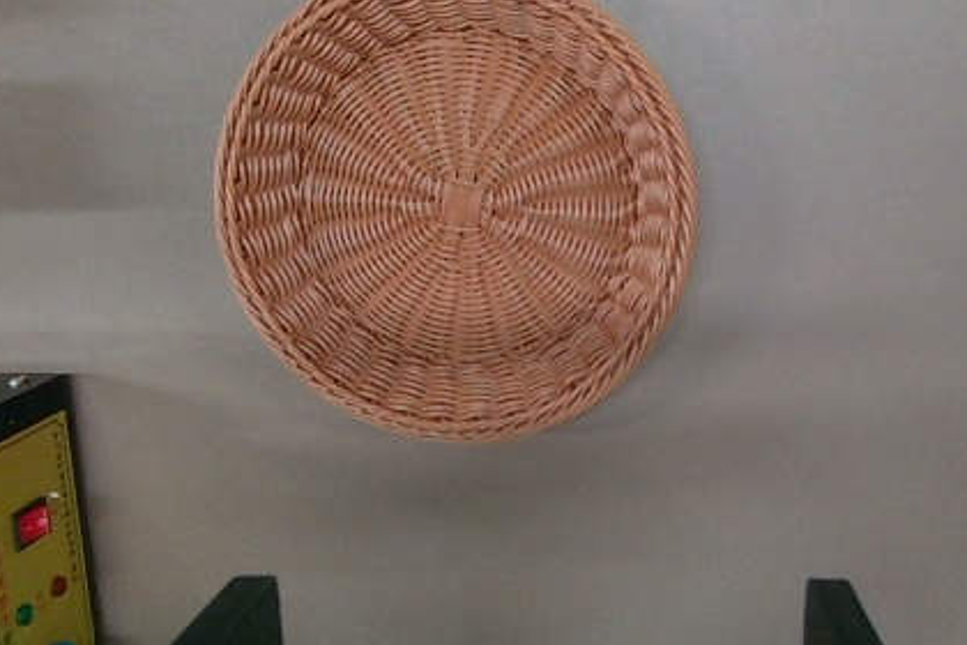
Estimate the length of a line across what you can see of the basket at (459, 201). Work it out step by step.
Physical size: about 28.9 cm
Edges: (217, 198), (694, 198)
Size in the image = 694 - 217 = 477 px
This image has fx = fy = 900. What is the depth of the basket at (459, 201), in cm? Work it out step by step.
Distance from the camera = focal length * physical size / size in the image = 900 * 28.9 / 477 = 54.5 cm
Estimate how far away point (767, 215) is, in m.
0.594
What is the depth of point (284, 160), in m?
0.565
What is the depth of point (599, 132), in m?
0.569
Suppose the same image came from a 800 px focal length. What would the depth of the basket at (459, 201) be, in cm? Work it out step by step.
Distance from the camera = focal length * physical size / size in the image = 800 * 28.9 / 477 = 48.5 cm
